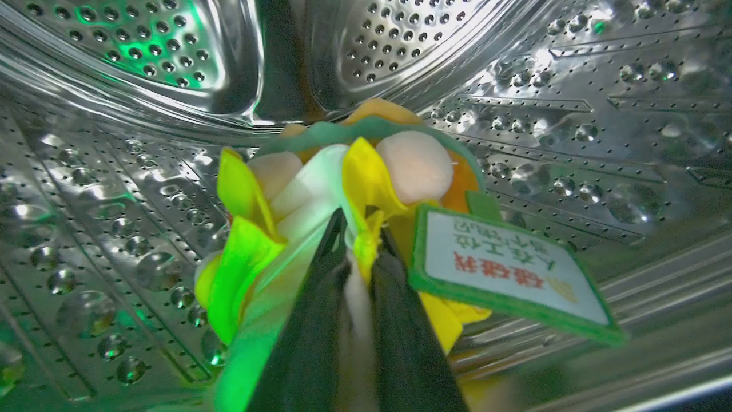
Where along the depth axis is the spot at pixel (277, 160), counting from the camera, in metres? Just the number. 0.125
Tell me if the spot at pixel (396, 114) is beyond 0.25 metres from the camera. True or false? false
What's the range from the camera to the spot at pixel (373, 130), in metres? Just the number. 0.146
